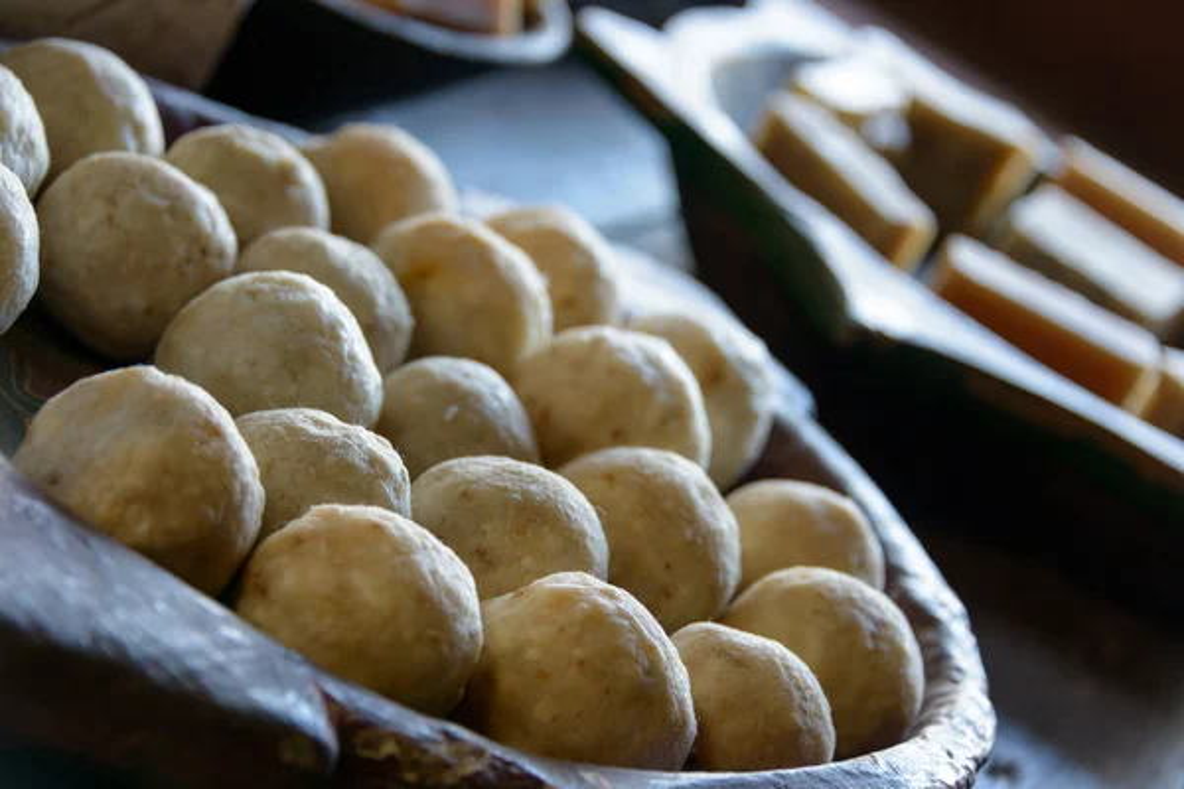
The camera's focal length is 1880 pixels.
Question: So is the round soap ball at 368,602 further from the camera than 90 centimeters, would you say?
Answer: no

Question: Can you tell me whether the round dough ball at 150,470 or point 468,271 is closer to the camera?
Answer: the round dough ball at 150,470

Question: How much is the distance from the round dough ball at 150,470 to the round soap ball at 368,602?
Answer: ~6.2 centimeters

